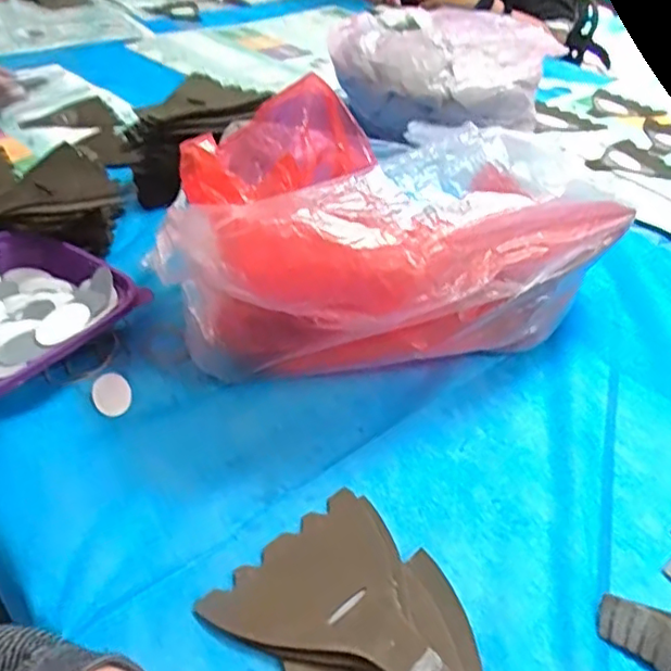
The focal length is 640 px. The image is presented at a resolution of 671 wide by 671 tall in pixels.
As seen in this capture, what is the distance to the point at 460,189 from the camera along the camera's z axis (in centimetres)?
49.4

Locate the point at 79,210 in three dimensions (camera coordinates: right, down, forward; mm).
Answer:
(-253, -124, 635)

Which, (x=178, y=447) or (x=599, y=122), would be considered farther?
(x=599, y=122)

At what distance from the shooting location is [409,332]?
492 millimetres

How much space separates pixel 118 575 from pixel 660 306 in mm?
548

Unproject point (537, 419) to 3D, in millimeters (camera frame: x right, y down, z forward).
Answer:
(163, 68, 516)

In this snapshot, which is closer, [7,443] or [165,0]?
[7,443]

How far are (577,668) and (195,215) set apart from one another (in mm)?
377

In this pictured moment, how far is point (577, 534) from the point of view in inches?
17.04

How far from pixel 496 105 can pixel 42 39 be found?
1.04 m

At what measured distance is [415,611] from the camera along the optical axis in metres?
0.38

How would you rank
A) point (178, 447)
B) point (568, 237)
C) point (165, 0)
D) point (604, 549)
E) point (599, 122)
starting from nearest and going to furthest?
point (604, 549)
point (178, 447)
point (568, 237)
point (599, 122)
point (165, 0)

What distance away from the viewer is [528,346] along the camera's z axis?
1.895 ft

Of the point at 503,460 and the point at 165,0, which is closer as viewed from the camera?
the point at 503,460

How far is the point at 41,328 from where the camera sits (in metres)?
0.52

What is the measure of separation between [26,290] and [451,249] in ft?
1.28

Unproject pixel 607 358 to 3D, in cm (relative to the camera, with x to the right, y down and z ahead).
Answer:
(24.4, 2.1, 57.7)

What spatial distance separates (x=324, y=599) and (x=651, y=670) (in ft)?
0.63

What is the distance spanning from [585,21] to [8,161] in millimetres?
1764

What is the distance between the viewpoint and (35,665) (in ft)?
0.81

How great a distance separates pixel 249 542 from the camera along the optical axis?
1.386 ft

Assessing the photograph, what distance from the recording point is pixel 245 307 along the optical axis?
508 mm

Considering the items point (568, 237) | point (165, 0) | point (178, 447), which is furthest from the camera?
point (165, 0)
